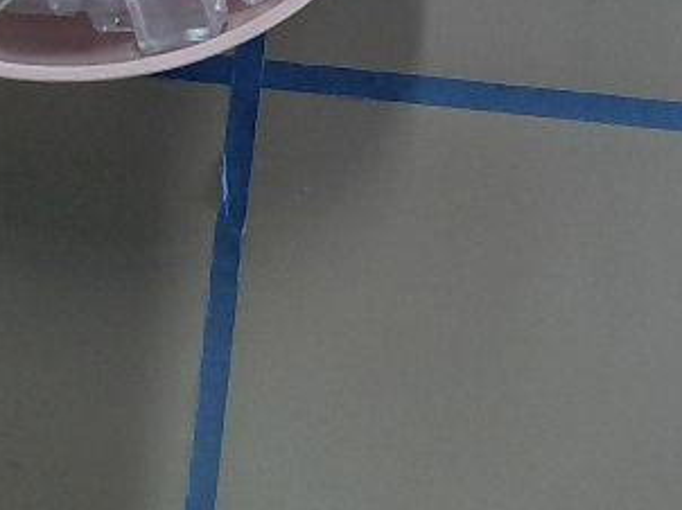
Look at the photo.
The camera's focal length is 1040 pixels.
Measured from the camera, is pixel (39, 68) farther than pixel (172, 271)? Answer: No
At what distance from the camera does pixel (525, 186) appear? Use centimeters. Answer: 36
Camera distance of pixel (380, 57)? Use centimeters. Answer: 35
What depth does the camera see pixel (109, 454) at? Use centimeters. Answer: 36
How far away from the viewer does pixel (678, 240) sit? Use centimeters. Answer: 36
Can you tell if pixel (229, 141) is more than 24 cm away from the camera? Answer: Yes
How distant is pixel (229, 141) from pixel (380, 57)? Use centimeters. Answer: 6
